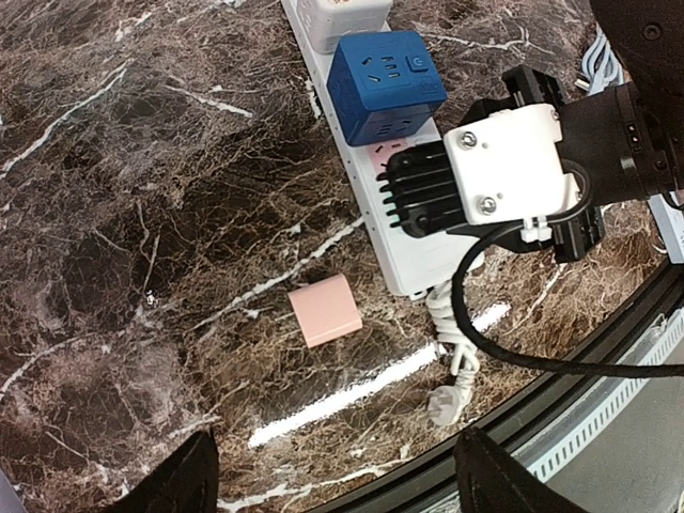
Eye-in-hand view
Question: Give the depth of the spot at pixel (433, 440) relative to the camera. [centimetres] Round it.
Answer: about 28cm

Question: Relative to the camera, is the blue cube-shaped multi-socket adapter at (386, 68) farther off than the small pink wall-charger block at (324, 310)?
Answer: nope

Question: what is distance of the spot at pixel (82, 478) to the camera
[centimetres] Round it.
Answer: about 23cm

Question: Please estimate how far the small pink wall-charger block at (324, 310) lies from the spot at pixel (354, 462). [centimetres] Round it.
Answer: about 14cm

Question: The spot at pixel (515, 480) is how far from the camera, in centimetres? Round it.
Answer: about 6cm

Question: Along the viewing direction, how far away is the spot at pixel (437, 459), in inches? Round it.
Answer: about 11in

